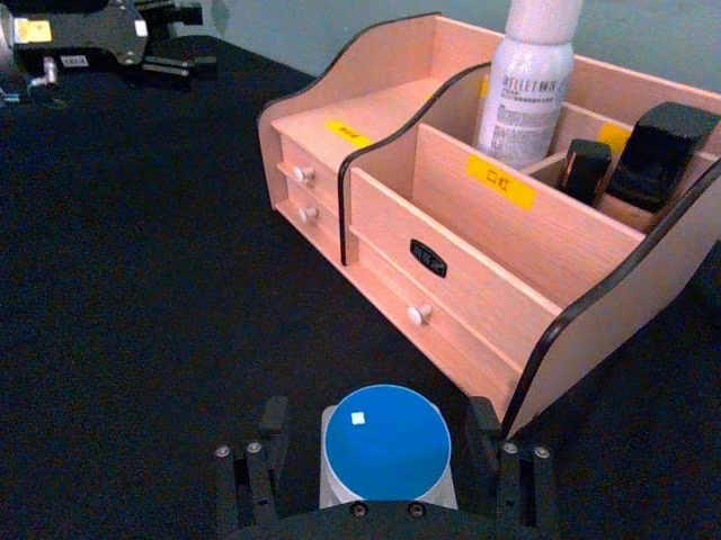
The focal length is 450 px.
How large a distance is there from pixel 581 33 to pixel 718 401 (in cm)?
30.5

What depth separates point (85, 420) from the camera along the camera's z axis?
0.838ft

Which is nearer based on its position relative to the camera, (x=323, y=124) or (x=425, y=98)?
(x=323, y=124)

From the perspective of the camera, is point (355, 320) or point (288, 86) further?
point (288, 86)

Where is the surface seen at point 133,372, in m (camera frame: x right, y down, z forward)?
(-0.142, 0.065, 0.279)

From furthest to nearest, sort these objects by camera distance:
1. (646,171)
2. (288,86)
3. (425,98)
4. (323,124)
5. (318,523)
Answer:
1. (288,86)
2. (425,98)
3. (323,124)
4. (646,171)
5. (318,523)

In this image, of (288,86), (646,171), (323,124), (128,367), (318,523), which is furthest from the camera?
(288,86)

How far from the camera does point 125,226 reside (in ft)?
1.285

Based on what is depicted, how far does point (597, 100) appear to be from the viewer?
0.995ft

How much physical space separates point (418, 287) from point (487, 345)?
0.187 feet

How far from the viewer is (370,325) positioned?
30.7cm

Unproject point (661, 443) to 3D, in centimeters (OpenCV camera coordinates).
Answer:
(16.5, 9.5, 23.9)

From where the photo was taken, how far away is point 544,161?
0.268 meters

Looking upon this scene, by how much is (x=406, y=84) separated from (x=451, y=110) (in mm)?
120

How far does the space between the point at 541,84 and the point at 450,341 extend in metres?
0.157

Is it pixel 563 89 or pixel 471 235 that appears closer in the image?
pixel 563 89

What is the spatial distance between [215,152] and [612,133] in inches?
15.38

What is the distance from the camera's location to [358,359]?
0.940 feet

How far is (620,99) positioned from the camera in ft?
0.956

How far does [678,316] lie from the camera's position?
304 millimetres

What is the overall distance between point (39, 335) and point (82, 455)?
0.107 metres

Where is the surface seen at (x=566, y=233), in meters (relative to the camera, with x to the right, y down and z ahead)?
(0.111, -0.020, 0.235)

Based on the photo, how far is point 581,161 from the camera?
0.232m
